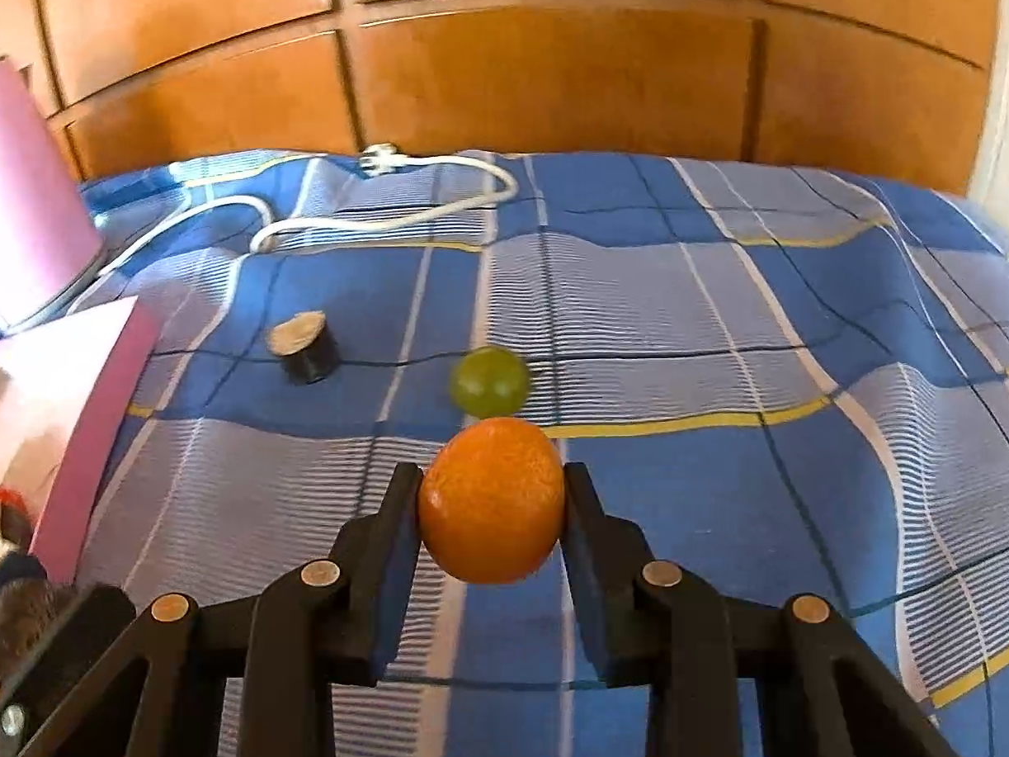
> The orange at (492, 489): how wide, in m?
0.032 meters
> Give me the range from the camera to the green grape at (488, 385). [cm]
20.9 centimeters
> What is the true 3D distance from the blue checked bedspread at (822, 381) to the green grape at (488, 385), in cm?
16.7 centimeters
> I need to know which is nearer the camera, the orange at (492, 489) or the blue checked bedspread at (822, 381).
the orange
